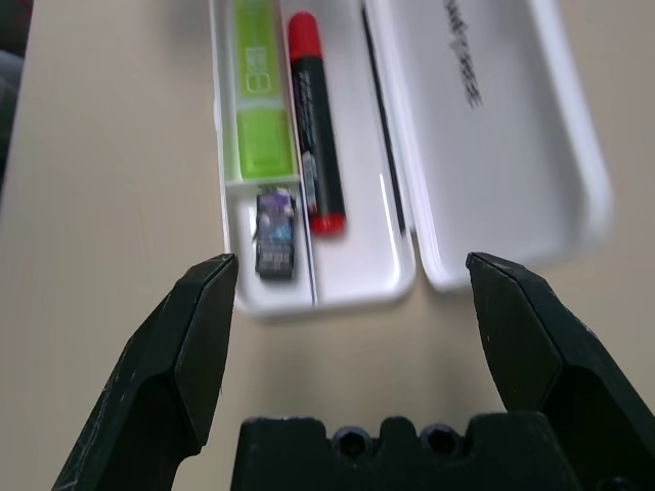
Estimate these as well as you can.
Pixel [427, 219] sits 18.4 cm from the camera.
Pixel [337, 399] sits 18.0 cm from the camera.
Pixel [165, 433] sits 7.7 cm from the camera.
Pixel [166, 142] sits 20.5 cm from the camera.
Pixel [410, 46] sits 19.8 cm from the camera.
